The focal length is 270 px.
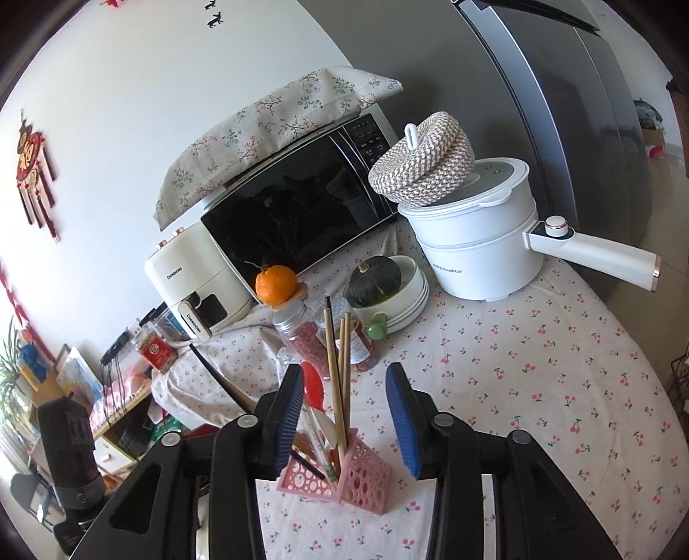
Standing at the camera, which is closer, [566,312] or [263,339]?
[566,312]

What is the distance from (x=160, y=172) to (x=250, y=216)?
539 millimetres

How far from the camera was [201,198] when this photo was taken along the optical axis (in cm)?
44.4

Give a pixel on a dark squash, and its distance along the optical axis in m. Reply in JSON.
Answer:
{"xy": [379, 282], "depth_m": 0.444}

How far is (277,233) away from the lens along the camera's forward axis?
0.55 m

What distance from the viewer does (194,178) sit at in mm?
428

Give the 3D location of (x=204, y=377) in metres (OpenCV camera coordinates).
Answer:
(-0.392, 0.206, 0.640)

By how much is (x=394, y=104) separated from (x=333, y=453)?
87.5cm

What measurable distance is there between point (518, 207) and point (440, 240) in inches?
4.98

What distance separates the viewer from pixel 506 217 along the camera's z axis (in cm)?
29.2

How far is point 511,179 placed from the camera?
0.922 ft

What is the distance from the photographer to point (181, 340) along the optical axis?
0.71 meters

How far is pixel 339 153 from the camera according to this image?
0.51m

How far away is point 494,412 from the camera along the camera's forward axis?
10.11 inches

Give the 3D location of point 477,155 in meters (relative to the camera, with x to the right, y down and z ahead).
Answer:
(0.308, -0.346, 0.499)

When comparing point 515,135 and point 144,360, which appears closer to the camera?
point 515,135

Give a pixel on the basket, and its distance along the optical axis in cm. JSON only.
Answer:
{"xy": [344, 478], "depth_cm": 19.3}

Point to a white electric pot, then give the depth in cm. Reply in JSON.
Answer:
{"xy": [478, 250], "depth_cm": 33.1}

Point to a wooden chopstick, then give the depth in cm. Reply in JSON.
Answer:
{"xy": [333, 379], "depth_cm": 20.4}

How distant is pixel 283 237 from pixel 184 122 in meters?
0.63

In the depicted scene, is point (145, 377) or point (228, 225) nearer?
point (228, 225)
